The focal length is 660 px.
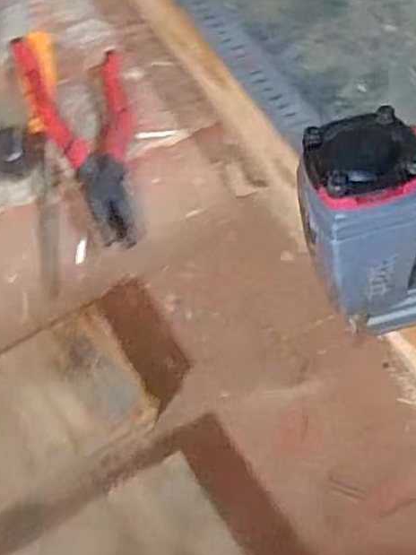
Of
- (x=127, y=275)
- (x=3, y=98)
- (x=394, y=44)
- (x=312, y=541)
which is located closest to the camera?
(x=312, y=541)

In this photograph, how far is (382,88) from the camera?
1729 mm

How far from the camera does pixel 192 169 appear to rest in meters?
0.54

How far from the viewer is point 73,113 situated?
56.0 centimetres

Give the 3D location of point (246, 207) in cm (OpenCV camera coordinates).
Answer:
(3.0, -5.6, 53.0)

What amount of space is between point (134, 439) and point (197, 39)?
1.066ft

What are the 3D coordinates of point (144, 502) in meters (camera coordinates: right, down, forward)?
(-0.036, 0.129, 0.378)

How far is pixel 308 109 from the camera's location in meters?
0.51

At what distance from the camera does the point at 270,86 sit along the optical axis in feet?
1.70

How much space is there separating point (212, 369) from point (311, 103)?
0.22m

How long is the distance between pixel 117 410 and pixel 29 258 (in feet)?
0.47

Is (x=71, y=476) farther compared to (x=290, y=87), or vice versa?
(x=290, y=87)

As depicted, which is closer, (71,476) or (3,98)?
(71,476)

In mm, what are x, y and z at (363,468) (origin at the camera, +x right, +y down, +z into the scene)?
(100, 123, 432)

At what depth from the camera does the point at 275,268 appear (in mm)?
508

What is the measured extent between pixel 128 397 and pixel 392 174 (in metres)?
0.21

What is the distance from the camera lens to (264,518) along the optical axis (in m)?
0.41

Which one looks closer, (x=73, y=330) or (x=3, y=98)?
(x=73, y=330)

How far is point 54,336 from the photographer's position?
1.371 ft

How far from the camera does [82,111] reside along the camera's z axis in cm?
56.2

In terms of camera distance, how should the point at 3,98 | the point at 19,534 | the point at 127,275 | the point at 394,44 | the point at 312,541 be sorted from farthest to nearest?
the point at 394,44 → the point at 3,98 → the point at 127,275 → the point at 312,541 → the point at 19,534

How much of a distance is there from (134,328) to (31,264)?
0.315 feet

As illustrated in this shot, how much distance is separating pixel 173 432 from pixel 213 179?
0.717 feet
